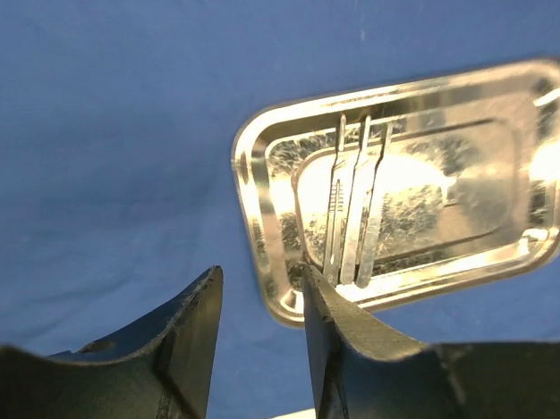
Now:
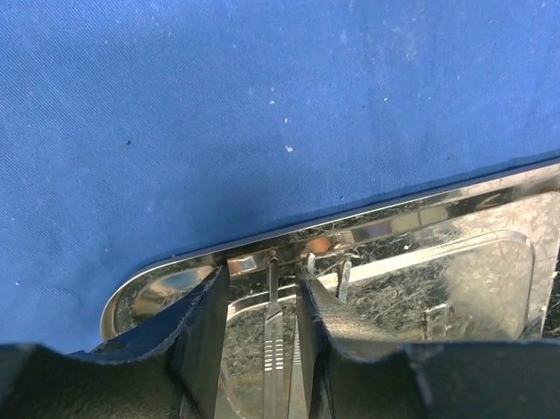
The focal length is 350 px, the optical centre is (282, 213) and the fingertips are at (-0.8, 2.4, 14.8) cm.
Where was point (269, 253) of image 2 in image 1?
[341, 114]
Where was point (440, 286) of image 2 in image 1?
[453, 157]
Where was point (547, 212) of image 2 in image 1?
[525, 107]
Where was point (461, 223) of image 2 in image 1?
[466, 108]
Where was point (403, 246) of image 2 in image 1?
[429, 120]
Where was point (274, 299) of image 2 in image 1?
[340, 153]
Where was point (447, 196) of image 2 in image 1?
[461, 80]
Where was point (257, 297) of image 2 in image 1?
[329, 150]
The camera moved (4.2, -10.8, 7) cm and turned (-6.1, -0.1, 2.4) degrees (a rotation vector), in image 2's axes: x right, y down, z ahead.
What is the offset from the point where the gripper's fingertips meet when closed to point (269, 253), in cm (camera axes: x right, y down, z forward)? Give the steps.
In image 1: (341, 114)
Lens distortion: small
With the camera's turn undone = (341, 114) rotated by (6.1, 0.1, -2.4) degrees = (339, 70)
Parallax in y = 70 - 253 = -183 px
Pixels from centre = 70 - 213 = -143 px
Depth = (focal length · move down - pixels from centre · move ahead) / parallax = (350 · (-10.8) - (-143) · 7) / (-183) = (-3780 - (-1001)) / (-183) = -2779 / (-183) = 15.2 cm
Right of the camera = (x - centre x) · depth / focal length = (269 - 282) · 15.2 / 350 = -0.6 cm
Down from the camera = (y - centre y) · depth / focal length = (253 - 213) · 15.2 / 350 = 1.7 cm
From the fingertips = (right, down, depth) - fingertips = (-0.6, 1.7, 15.2) - (-0.8, 2.4, 14.8) = (0.2, -0.7, 0.4) cm
Would closing now pinch that exact spot? maybe
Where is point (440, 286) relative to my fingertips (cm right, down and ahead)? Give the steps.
In image 1: (453, 157)
Lens distortion: small
With the camera's turn undone = (453, 157) rotated by (6.1, 0.1, -2.4) degrees = (455, 111)
Parallax in y = 111 - 286 = -175 px
Pixels from centre = 111 - 213 = -102 px
Depth = (focal length · move down - pixels from centre · move ahead) / parallax = (350 · (-10.8) - (-102) · 7) / (-175) = (-3780 - (-714)) / (-175) = -3066 / (-175) = 17.5 cm
Right of the camera = (x - centre x) · depth / focal length = (440 - 282) · 17.5 / 350 = 7.9 cm
Down from the camera = (y - centre y) · depth / focal length = (286 - 213) · 17.5 / 350 = 3.6 cm
From the fingertips = (right, down, depth) - fingertips = (7.9, 3.6, 17.5) - (-0.8, 2.4, 14.8) = (8.7, 1.2, 2.7) cm
Would closing now pinch that exact spot? no
